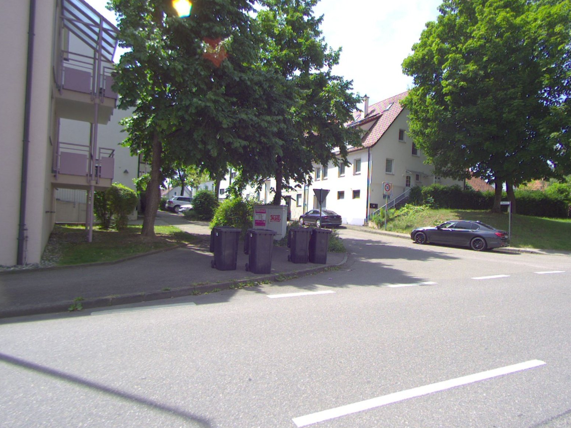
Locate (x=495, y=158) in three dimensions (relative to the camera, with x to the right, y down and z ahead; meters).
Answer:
(13.92, -3.51, 23.95)

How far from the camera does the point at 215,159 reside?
1233 cm

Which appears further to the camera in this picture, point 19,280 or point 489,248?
point 489,248

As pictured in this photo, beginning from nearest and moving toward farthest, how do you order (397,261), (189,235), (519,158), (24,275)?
(24,275)
(397,261)
(189,235)
(519,158)

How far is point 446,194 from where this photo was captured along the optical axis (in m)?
29.9

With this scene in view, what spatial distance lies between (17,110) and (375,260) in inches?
425

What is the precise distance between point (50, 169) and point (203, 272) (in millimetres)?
7600

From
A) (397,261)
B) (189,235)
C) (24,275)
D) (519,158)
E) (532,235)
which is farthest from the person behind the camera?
(519,158)

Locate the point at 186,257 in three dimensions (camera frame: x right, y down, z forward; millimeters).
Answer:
(-2675, 1128, 9875)

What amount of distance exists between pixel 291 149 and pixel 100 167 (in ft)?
24.5

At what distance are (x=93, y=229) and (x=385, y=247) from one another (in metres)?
12.0

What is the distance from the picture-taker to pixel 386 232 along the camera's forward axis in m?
24.3

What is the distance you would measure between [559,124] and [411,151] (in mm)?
13761

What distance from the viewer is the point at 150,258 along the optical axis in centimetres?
944

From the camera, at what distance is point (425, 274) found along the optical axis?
9.78 m

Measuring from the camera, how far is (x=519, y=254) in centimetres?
1583

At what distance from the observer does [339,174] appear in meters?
33.8

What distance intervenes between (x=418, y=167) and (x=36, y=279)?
103ft

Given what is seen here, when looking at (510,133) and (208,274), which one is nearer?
(208,274)

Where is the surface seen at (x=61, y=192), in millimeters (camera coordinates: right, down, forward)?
(-13838, -1300, 22753)

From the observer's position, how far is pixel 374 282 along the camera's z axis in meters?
8.33

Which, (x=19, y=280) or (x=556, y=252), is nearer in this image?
(x=19, y=280)

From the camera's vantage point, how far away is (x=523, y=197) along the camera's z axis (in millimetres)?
33036
